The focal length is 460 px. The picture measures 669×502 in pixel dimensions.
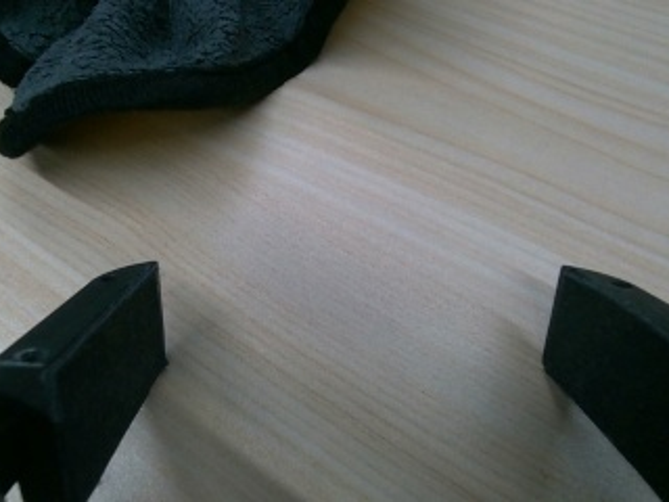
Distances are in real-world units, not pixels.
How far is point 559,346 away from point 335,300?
0.047 meters

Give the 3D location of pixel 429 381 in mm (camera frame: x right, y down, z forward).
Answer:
(20, 28, 99)

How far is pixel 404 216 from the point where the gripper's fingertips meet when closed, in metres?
0.023

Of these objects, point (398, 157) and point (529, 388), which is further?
point (398, 157)

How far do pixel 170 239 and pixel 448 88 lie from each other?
0.312ft

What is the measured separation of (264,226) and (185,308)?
2.8cm

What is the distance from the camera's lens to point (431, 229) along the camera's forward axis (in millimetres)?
118

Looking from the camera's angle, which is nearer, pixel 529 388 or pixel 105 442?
pixel 105 442

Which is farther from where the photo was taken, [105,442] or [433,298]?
[433,298]

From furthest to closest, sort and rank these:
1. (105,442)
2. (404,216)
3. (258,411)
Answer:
(404,216) > (258,411) > (105,442)

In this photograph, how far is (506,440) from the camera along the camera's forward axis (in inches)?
3.71

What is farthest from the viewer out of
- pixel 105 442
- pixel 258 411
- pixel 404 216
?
pixel 404 216

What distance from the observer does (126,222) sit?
0.114 meters

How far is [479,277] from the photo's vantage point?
112mm

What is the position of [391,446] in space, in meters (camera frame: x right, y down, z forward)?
(0.011, 0.039, 0.092)

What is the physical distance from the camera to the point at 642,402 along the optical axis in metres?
0.069

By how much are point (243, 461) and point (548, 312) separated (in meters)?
0.076

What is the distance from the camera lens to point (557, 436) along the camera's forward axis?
0.095 metres

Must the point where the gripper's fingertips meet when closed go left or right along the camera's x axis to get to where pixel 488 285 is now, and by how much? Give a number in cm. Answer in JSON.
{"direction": "right", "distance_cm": 3.4}

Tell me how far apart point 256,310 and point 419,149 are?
0.065 meters

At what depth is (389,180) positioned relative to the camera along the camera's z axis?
125mm

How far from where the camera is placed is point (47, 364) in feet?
0.173

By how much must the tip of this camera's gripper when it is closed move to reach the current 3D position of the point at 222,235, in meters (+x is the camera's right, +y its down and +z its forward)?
(-0.031, -0.010, 0.001)

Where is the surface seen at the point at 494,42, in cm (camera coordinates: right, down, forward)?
(5.3, -7.0, 15.4)

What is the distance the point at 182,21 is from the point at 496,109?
94 millimetres

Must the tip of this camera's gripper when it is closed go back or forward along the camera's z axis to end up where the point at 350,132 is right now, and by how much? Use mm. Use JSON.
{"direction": "forward", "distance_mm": 20}

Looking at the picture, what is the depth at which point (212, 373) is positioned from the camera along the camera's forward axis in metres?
0.097
